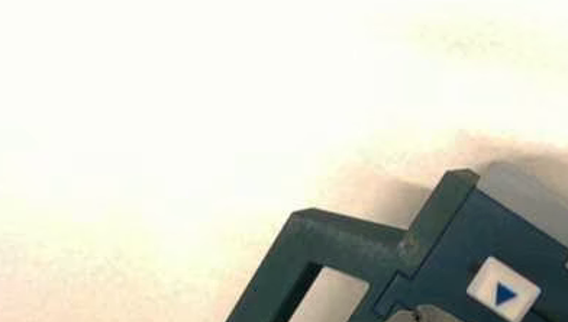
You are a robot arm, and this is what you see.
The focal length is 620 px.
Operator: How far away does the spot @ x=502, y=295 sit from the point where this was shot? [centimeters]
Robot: Around 19.3 centimeters.
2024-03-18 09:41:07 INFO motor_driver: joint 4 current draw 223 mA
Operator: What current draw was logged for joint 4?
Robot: 223 mA
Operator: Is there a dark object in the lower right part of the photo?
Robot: Yes, a dark blue-green object is there.
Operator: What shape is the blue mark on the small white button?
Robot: A triangle.
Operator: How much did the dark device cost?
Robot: The photo can't tell me that.
